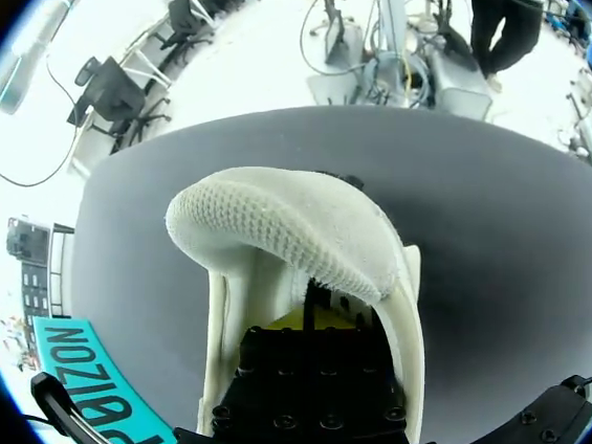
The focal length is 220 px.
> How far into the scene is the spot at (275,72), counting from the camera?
about 132.8 cm
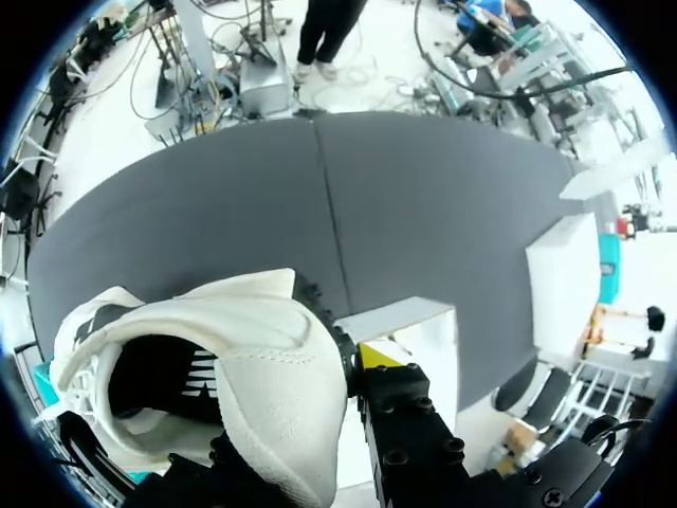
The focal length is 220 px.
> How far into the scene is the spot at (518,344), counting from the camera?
about 42.4 cm
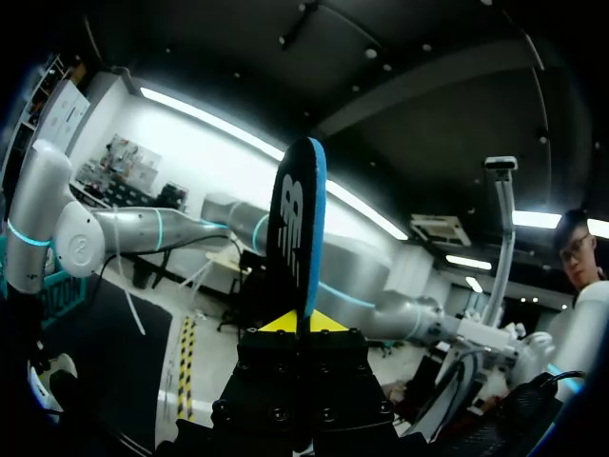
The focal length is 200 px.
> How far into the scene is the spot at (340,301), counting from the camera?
about 30.2 cm
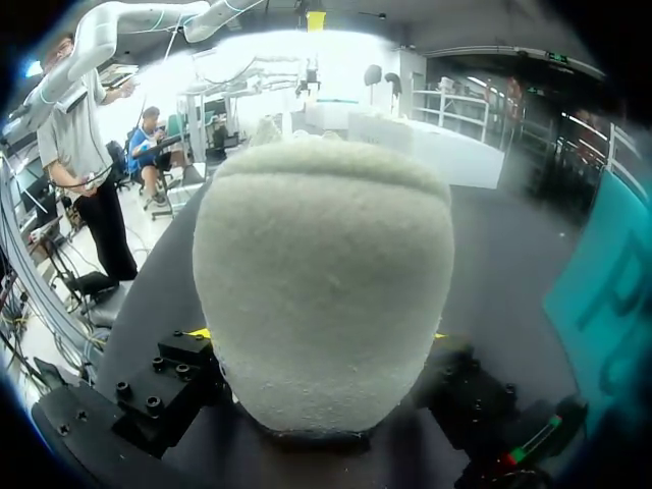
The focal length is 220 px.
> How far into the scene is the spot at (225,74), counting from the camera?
about 118.7 cm
